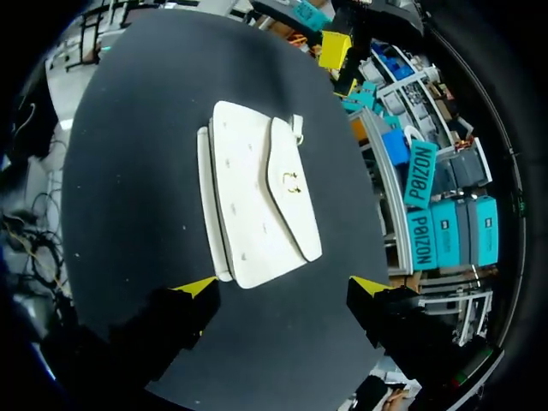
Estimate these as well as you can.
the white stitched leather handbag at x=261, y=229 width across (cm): 13.0
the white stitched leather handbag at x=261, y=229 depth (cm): 17.8
